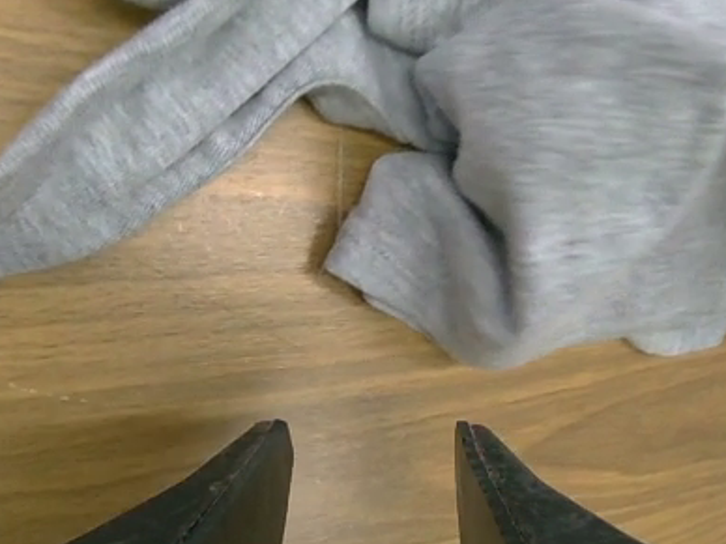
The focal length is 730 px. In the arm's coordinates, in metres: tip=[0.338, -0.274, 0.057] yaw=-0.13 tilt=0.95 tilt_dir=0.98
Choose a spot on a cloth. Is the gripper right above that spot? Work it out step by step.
Cloth: at (289, 0)
Going straight down, the gripper lands at: (294, 414)
Gap right in the picture ≈ -0.009 m
Gap up in the picture ≈ 0.092 m
Picture right, in the arm's axes = (cos(yaw), sin(yaw)) = (cos(-0.13), sin(-0.13)) = (0.992, -0.130)
Picture up, in the arm's axes = (-sin(yaw), cos(yaw)) = (0.130, 0.992)
Move = gap right · picture right + gap up · picture up = -0.009 · (0.992, -0.130) + 0.092 · (0.130, 0.992) = (0.003, 0.092) m
Goal = tip + move = (0.338, -0.274) + (0.003, 0.092) = (0.341, -0.182) m
Distance to move = √(0.003² + 0.092²) = 0.092 m
Lined up (within 0.02 m)? 0.092 ≥ 0.02, so no
